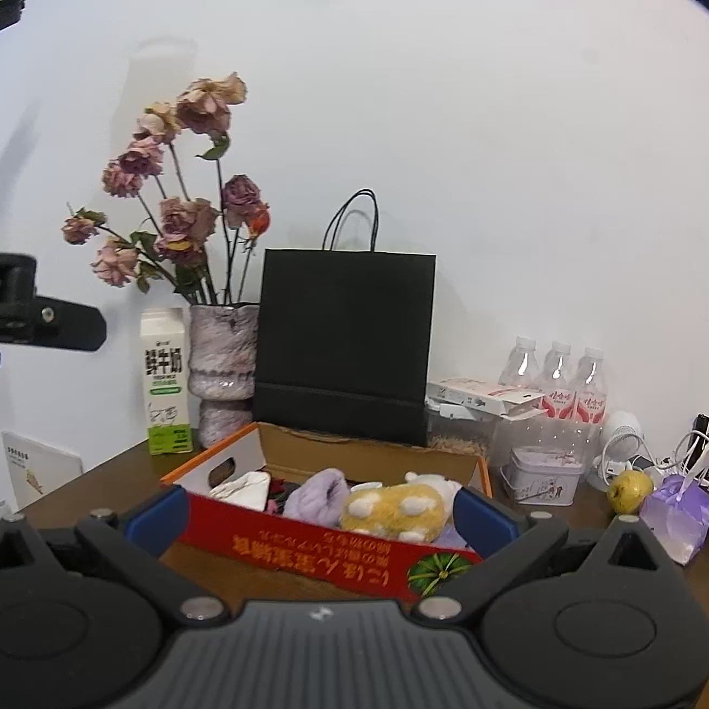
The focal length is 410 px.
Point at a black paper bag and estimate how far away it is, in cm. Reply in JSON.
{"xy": [343, 323], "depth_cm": 55.9}
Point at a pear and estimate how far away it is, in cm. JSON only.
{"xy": [631, 486], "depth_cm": 43.3}
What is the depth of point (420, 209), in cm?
59.8
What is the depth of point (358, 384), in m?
0.57
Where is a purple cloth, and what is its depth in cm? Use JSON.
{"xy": [319, 500], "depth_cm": 41.7}
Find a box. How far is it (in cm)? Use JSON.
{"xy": [355, 562], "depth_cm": 33.8}
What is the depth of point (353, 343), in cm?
56.0
